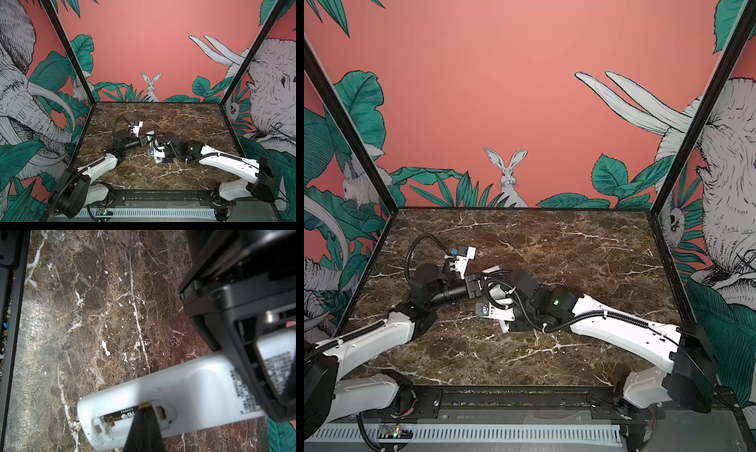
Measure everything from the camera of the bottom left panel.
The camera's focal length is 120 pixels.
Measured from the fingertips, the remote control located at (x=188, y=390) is 1.6 inches away.
